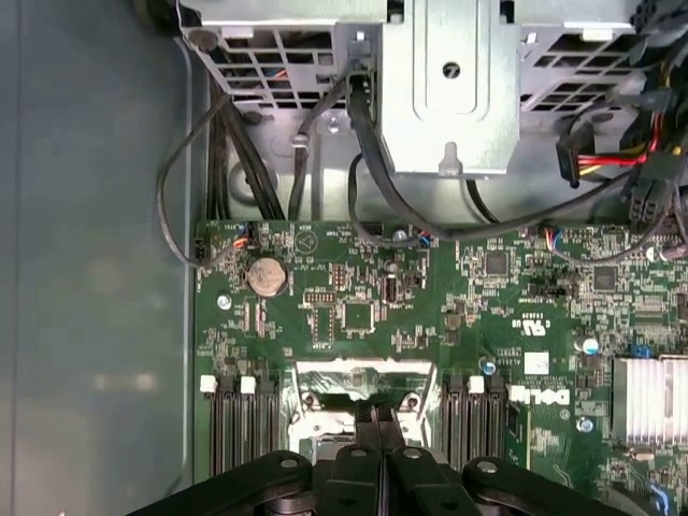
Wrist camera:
Verify: pixel (183, 323) has smaller depth from the camera than pixel (421, 492). (Y/N) N
Report the depth value at pixel (167, 346). ~20.7 cm
What depth would a depth sensor at the camera report for pixel (446, 449)? ~23.0 cm
closer to camera: pixel (558, 356) or pixel (636, 169)? pixel (636, 169)
depth from camera for pixel (301, 439) ~22.2 cm
Can you measure pixel (636, 169) to pixel (183, 323)? ~21.4 cm
Pixel (558, 356) from pixel (446, 449), distance? ~7.9 cm
